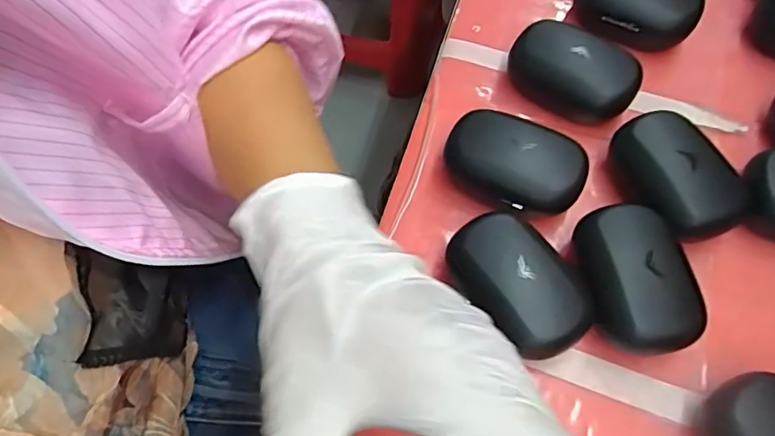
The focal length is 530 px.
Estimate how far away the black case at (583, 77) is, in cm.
36.3
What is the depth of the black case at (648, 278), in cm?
30.2
